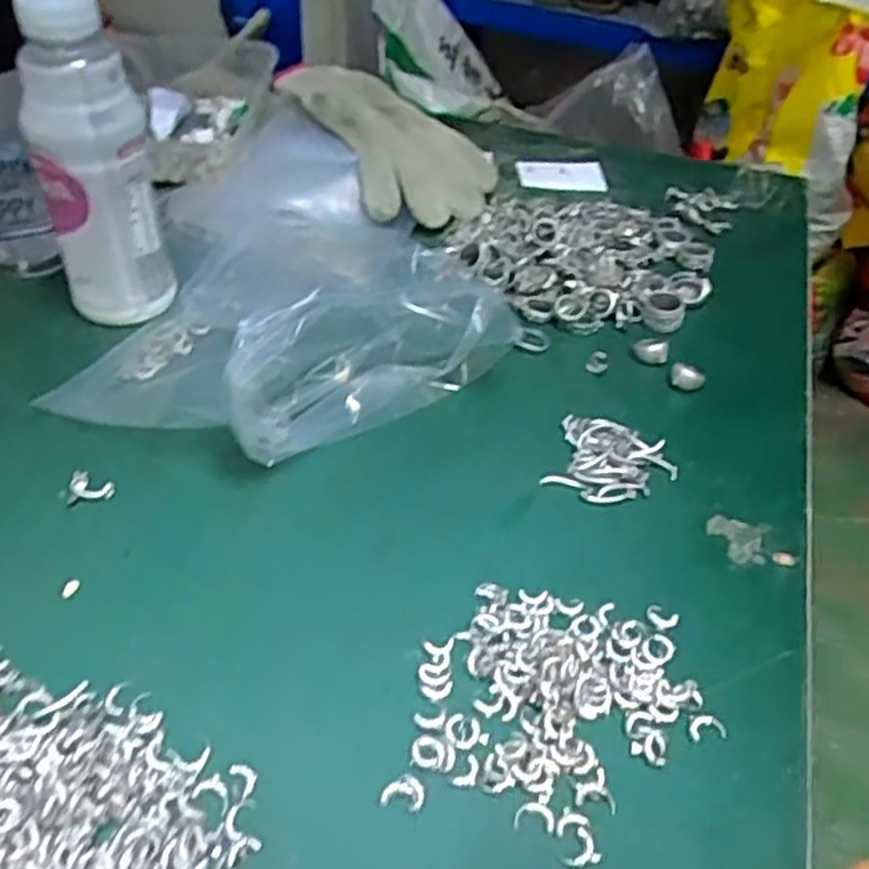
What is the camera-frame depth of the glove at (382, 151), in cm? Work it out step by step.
Edge pixels: (277, 79), (478, 214)
Physical span parallel to the image plane ≈ 19.9 cm
Apparent span = √((478 − 277)² + (214 − 79)²) = 242 px
Focal length ≈ 830 px
Depth = focal length × physical span / apparent span = 830 × 19.9 / 242 = 68.3 cm
